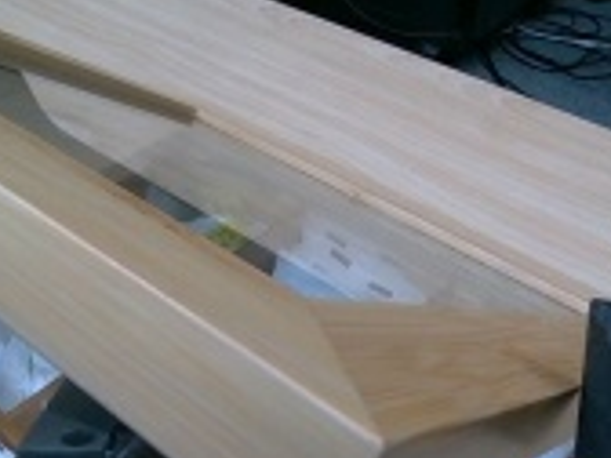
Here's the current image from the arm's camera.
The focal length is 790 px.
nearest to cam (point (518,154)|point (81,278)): Point (81,278)
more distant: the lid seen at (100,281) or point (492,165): Point (492,165)
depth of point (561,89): 189.3 centimetres
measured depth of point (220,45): 58.4 centimetres
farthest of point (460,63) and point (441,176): Point (460,63)
